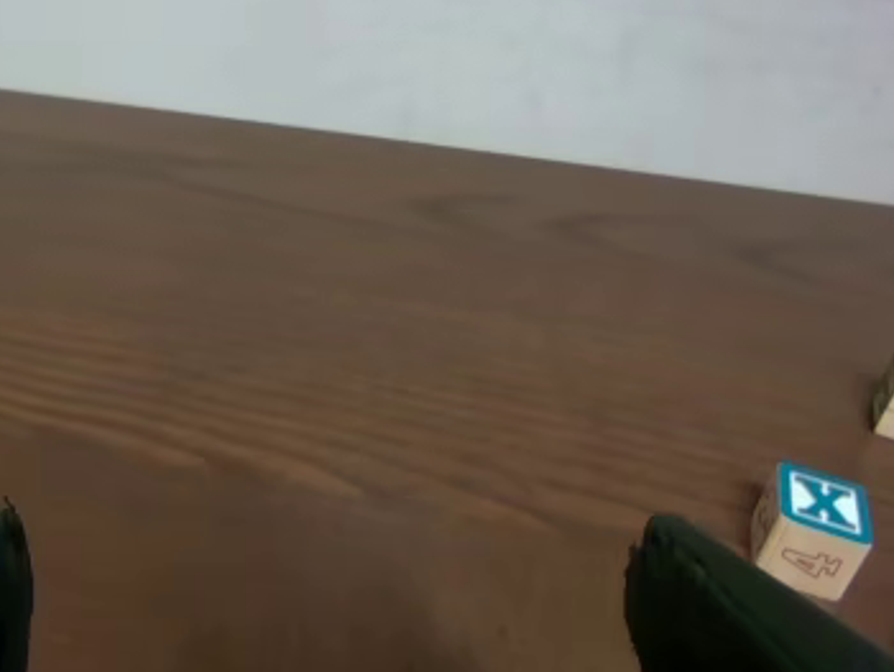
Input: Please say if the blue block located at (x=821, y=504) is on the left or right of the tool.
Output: Right.
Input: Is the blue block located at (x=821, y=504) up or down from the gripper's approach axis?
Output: Down.
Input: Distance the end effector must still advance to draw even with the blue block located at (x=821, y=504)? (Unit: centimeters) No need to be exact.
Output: Roughly 15 cm.
